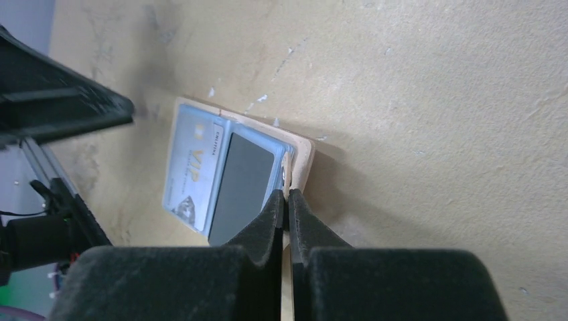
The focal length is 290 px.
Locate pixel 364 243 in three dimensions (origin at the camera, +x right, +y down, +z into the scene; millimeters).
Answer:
(41, 43, 160)

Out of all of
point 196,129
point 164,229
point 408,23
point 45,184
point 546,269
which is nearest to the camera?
point 546,269

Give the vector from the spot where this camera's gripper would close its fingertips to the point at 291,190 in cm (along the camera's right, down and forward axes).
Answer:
(0.2, -0.3, -0.9)

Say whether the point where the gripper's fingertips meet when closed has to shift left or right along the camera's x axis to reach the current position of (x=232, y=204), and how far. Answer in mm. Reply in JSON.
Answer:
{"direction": "left", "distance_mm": 39}

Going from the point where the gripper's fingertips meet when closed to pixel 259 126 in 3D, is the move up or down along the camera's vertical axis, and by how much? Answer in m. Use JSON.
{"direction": "up", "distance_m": 0.041}

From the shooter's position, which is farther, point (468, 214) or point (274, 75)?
point (274, 75)

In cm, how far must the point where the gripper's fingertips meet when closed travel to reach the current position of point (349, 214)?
4.1

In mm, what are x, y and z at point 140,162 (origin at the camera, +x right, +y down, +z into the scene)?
(-153, -3, 298)

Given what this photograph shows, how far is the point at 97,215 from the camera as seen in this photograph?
1.200 feet

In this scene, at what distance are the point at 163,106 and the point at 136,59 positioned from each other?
2.93 inches

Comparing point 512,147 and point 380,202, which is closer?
point 512,147

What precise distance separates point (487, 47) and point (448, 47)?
1.5 centimetres

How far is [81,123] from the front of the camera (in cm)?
19.6

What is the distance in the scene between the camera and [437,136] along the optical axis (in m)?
0.14

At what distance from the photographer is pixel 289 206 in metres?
0.12

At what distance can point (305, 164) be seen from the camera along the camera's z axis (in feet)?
0.54

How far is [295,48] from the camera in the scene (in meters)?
0.18

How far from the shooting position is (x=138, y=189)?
303mm

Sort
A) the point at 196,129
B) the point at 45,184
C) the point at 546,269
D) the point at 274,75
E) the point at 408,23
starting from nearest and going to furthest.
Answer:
the point at 546,269, the point at 408,23, the point at 274,75, the point at 196,129, the point at 45,184

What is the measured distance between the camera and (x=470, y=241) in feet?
0.43

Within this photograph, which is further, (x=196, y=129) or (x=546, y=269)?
(x=196, y=129)

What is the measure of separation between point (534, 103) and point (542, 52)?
0.067 ft

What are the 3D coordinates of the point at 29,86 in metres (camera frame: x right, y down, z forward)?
(-0.165, -0.050, 0.182)

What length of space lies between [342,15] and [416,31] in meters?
0.04

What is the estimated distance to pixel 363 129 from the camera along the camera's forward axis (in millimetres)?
159

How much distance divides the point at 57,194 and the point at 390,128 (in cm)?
46.9

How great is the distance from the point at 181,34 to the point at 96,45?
0.18m
